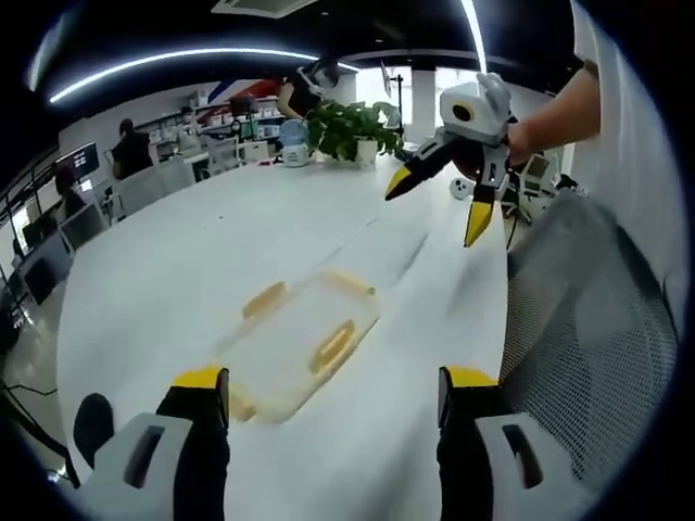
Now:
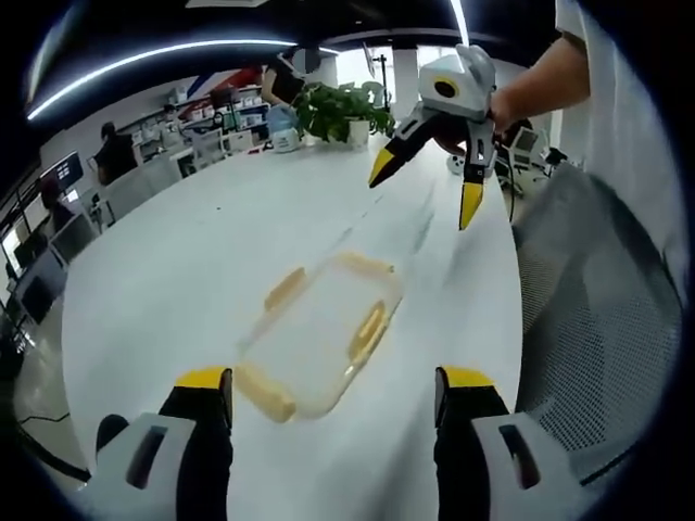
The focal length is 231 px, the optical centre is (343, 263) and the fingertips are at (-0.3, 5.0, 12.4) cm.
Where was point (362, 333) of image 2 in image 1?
[323, 351]
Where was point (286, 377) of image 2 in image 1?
[250, 381]
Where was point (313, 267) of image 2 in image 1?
[299, 281]
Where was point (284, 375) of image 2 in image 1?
[251, 380]
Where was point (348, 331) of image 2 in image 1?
[317, 346]
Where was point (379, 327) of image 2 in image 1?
[346, 346]
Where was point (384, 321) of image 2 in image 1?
[353, 341]
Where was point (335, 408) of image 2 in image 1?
[295, 415]
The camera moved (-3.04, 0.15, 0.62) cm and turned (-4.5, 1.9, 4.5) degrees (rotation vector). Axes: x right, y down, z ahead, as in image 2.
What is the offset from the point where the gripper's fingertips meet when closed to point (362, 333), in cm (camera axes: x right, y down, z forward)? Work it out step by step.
Same point in image 1: (323, 351)
Lens distortion: small
With the camera's turn undone = (323, 351) rotated by (4.5, -1.9, -4.5) degrees = (322, 333)
Shift in x = 322 − 362 = -40 px
Pixels from centre = 322 − 343 = -21 px
Depth = (focal length × move right − pixels from centre × move ahead) / shift = (231 × (-3.04) − (-21) × 0.62) / (-40) = (-702.24 − (-13.02)) / (-40) = -689.22 / (-40) = 17.2 cm
Right of the camera ≈ 1.4 cm
Down from the camera ≈ 5.4 cm
From the fingertips = (right, down, depth) − fingertips = (1.4, 5.4, 17.2) − (-0.3, 5.0, 12.4) = (1.7, 0.4, 4.8) cm
Would closing now pinch that exact spot? no
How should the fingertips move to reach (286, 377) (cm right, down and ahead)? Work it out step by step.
Same point in image 1: (250, 381)
Lens distortion: too large to triangulate
Depth ≈ 18.1 cm
Right of the camera ≈ -5.1 cm
Down from the camera ≈ 10.0 cm
From the fingertips = (right, down, depth) − fingertips = (-5.1, 10.0, 18.1) − (-0.3, 5.0, 12.4) = (-4.8, 5.0, 5.7) cm
Would closing now pinch that exact spot? no
